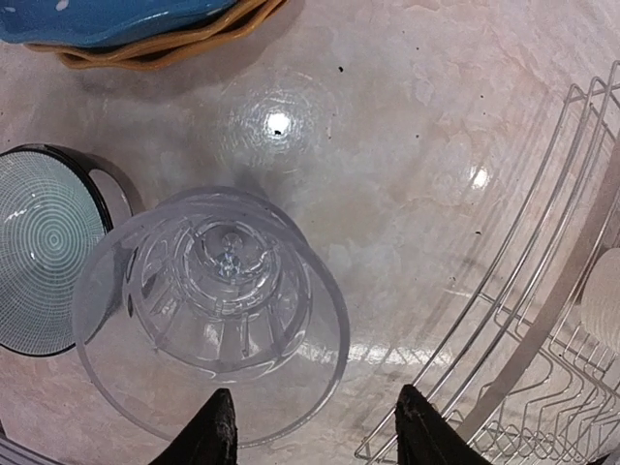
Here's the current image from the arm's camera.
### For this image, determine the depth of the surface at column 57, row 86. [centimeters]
I'd say 18.5 cm.

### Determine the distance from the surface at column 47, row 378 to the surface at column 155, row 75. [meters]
It comes to 0.279 m.

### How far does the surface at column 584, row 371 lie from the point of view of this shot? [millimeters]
It's roughly 310 mm from the lens.

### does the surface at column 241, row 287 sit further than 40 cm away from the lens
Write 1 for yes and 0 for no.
0

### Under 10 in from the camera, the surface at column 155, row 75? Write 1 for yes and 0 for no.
1

